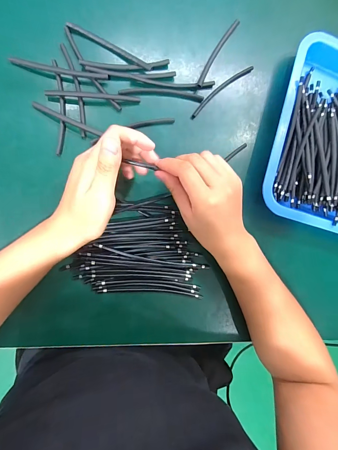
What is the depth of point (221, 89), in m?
0.36
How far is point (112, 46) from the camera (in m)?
0.32
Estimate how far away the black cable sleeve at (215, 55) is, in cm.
35.3
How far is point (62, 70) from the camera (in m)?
0.31
